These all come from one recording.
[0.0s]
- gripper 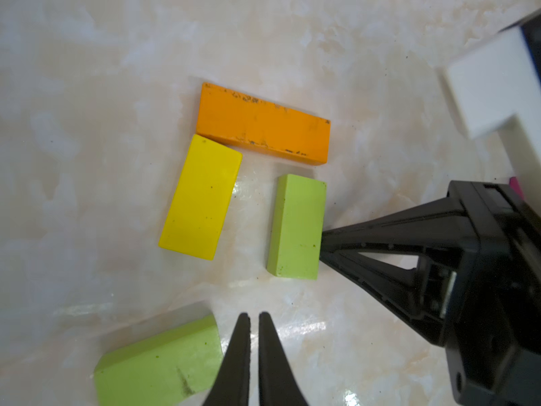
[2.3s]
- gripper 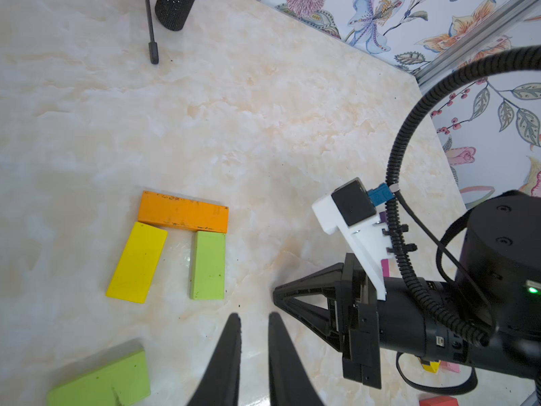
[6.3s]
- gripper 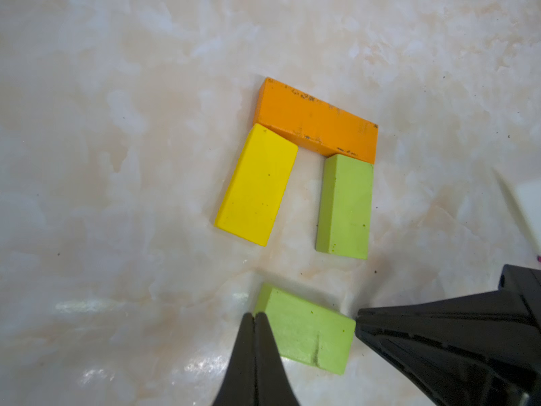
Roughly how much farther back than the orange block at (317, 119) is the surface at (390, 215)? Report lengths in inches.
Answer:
It's 1.3 inches farther away.
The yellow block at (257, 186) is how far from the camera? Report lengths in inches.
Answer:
I'd estimate 5.0 inches.
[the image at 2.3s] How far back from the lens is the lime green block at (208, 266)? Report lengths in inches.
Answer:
About 8.6 inches from the camera.
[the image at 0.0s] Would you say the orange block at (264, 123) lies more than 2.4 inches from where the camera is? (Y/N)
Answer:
Y
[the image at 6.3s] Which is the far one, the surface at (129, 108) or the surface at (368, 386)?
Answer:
The surface at (368, 386) is the farther one.
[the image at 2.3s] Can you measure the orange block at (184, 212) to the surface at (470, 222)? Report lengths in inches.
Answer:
approx 8.8 inches
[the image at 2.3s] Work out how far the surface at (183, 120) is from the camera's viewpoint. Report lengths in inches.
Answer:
Roughly 10.5 inches from the viewpoint.
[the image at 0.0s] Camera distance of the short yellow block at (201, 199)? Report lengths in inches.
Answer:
Its depth is about 4.8 inches.
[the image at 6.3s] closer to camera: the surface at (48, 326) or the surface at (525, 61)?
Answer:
Should be the surface at (48, 326).
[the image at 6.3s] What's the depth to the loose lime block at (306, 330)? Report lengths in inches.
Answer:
Around 5.1 inches.
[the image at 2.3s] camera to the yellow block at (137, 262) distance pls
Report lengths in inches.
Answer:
Somewhere near 7.4 inches.
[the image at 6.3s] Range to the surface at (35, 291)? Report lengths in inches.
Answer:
I'd estimate 3.9 inches.
